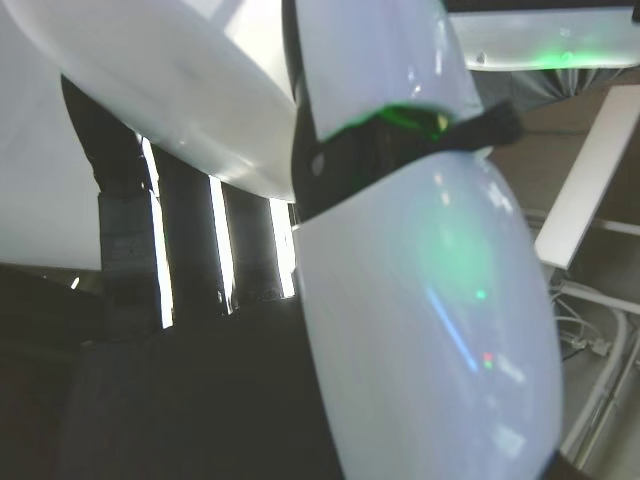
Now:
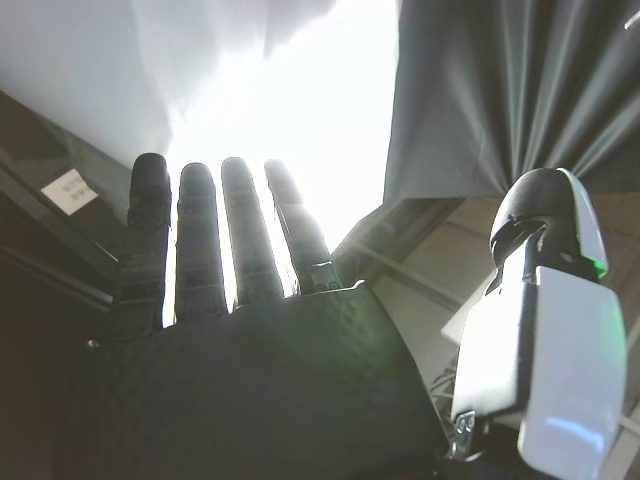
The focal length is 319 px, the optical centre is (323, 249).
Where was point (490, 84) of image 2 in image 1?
out of view
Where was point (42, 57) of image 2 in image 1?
[52, 211]
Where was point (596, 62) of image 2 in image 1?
out of view
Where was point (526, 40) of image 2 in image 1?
out of view
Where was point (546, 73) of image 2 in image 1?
out of view
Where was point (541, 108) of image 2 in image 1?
out of view
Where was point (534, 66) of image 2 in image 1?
out of view
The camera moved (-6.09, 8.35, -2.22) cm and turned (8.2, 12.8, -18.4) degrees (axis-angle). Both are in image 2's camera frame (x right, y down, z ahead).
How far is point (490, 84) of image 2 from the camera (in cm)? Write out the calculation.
Match in image 1: out of view, so can't triangulate
Depth by eye ≈ 97.2 cm
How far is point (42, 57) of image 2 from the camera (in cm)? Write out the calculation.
Match in image 1: (52, 211)
Lens distortion: too large to triangulate
Depth by eye ≈ 27.9 cm
